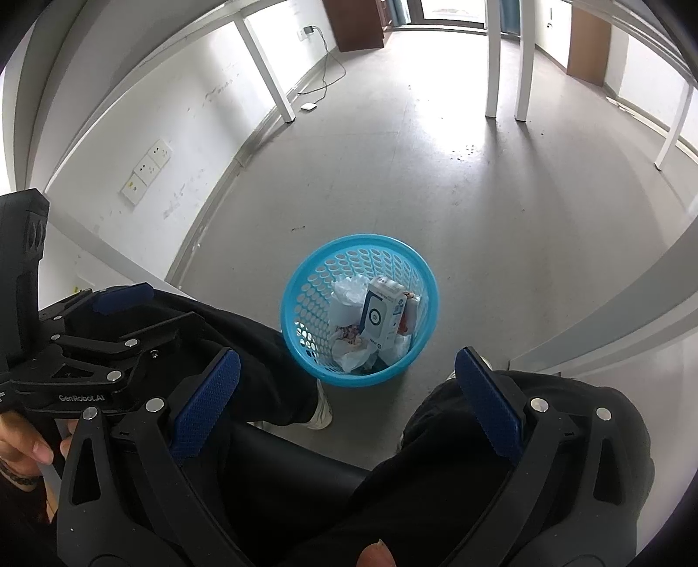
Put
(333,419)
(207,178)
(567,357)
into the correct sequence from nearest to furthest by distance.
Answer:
1. (567,357)
2. (333,419)
3. (207,178)

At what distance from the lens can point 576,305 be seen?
533 mm

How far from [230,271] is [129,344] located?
82.8 cm

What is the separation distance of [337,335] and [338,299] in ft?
0.28

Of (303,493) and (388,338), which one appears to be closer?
(303,493)

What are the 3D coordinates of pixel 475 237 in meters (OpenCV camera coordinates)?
(0.366, -0.114, 0.703)

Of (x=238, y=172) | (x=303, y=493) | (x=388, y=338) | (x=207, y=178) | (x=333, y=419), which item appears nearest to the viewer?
(x=303, y=493)

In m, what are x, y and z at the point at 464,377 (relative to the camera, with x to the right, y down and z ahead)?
(0.049, 0.042, 0.100)

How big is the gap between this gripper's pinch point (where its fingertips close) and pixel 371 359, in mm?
466

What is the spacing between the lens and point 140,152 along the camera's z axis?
0.64 metres

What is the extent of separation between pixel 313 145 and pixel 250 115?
0.41m

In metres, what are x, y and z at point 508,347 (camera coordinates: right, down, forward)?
(0.389, 0.171, 0.549)

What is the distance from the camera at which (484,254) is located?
67.3 centimetres

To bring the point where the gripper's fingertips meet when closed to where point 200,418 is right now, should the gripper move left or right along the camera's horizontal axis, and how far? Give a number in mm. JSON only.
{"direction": "left", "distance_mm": 52}

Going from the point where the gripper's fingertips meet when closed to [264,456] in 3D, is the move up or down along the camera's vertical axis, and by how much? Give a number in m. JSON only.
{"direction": "down", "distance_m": 0.128}

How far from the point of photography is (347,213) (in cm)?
84.9

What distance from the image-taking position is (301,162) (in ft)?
3.41

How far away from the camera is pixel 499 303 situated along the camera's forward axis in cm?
60.3

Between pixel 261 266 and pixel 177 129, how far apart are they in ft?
2.12

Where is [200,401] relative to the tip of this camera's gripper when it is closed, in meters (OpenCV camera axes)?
(-0.053, 0.007, -0.053)

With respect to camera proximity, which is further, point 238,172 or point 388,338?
point 238,172

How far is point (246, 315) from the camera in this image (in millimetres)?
768

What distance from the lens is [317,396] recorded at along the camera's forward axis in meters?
0.52

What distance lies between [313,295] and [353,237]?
0.468 feet

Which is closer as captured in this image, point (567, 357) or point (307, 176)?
point (567, 357)

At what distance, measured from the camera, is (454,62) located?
126.9cm

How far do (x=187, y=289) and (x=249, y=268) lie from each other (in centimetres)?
28.8
